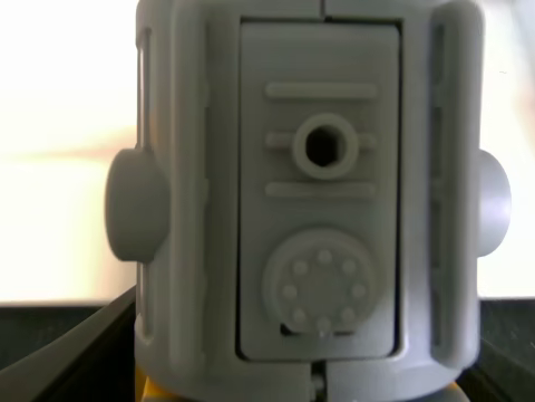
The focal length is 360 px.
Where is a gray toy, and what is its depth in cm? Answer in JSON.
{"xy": [311, 190], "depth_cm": 5.8}
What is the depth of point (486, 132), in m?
0.150
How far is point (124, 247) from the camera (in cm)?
6.2
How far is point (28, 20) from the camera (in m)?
0.183
